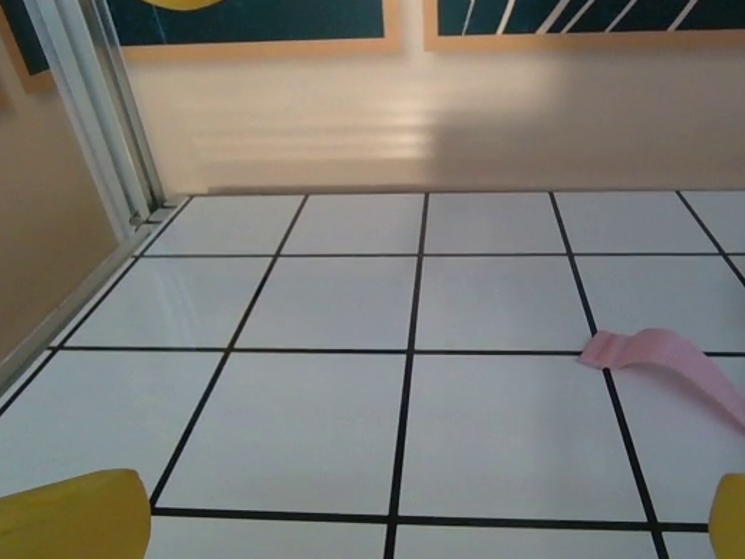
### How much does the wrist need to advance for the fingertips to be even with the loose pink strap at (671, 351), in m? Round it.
~0.16 m

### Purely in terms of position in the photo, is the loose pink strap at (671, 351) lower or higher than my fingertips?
higher

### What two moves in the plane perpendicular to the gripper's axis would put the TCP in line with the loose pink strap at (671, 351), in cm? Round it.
right by 12 cm; down by 7 cm

